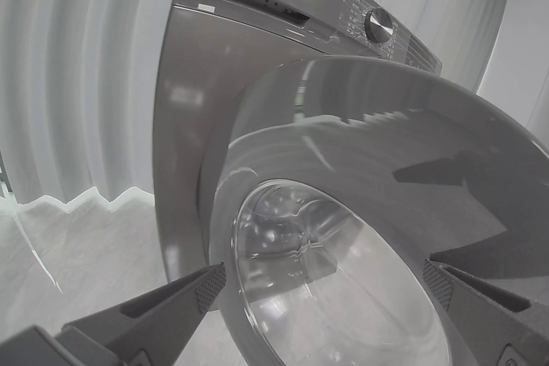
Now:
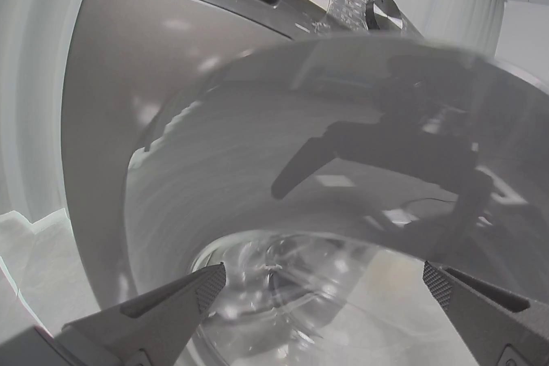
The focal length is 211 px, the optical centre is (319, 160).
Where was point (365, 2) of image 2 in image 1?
[364, 15]
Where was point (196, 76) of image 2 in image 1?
[252, 77]
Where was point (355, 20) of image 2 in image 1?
[357, 31]
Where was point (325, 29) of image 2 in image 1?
[335, 40]
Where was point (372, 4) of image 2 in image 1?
[369, 16]
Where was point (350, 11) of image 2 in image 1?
[353, 25]
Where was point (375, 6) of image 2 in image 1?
[372, 17]
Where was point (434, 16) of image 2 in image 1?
out of view
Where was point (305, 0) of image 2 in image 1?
[322, 22]
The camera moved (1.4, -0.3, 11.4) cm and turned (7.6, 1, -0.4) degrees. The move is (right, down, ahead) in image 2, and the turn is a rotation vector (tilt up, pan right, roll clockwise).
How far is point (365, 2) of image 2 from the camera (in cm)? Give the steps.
In image 1: (364, 15)
Lens distortion: too large to triangulate
Depth ~ 21.5 cm
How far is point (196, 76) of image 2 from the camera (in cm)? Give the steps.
In image 1: (252, 77)
Lens distortion: too large to triangulate
Depth ~ 16.3 cm
